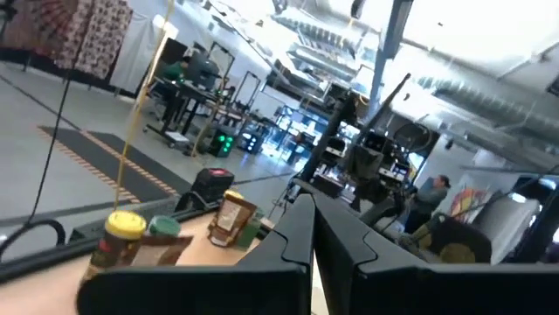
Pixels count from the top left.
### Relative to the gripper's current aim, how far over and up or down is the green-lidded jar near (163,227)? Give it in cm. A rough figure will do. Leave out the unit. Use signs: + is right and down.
(-18, +18)

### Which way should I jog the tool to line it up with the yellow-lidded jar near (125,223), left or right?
left

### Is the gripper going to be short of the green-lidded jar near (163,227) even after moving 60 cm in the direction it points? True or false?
false

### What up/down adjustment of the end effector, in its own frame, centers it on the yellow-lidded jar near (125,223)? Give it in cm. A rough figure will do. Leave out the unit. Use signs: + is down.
+15

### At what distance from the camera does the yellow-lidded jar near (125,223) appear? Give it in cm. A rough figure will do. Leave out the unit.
37

